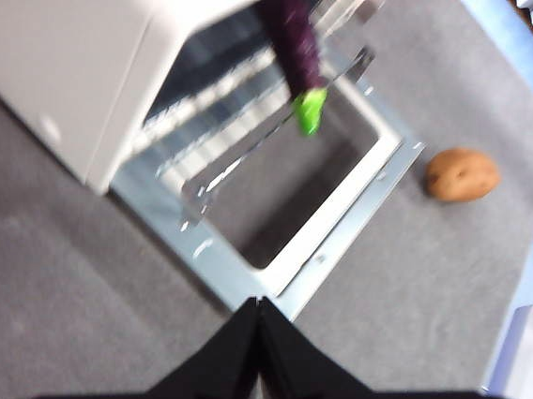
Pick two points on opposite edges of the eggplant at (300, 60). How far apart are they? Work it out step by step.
Real size ~ 3.0 cm
Edges: (281, 68), (319, 54)
Apparent size = sqrt((319 - 281)**2 + (68 - 54)**2) = 40 px
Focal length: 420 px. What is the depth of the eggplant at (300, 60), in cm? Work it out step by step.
Depth = focal length * real size / apparent size = 420 * 3.0 / 40 = 31.5 cm
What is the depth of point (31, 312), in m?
0.277
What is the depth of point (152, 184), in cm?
30.1
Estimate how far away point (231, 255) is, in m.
0.309
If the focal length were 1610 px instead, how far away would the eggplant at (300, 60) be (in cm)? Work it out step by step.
Depth = focal length * real size / apparent size = 1610 * 3.0 / 40 = 120.8 cm
